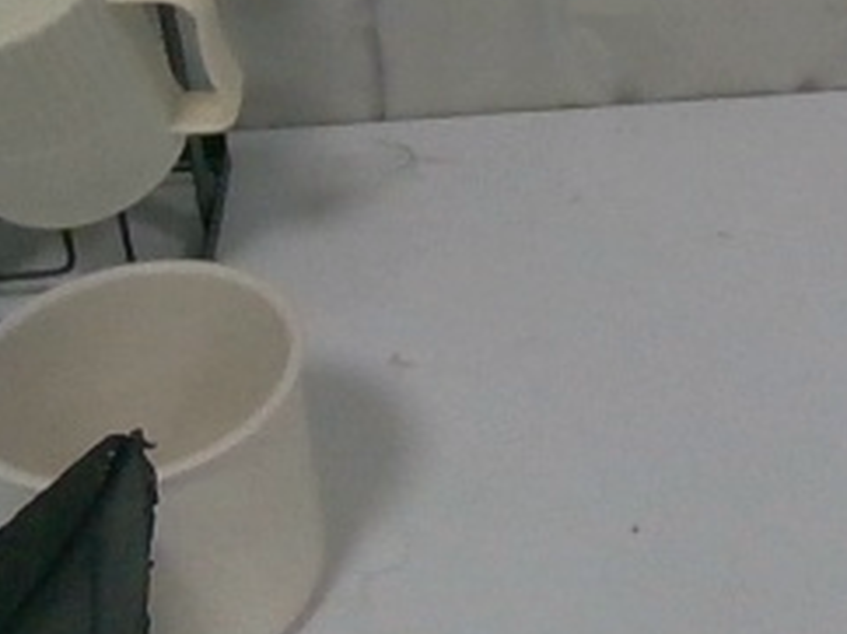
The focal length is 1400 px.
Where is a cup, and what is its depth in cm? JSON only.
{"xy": [180, 355], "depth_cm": 41.7}
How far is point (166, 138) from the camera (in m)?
0.490
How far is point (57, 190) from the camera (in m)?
0.474
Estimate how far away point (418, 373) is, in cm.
50.6
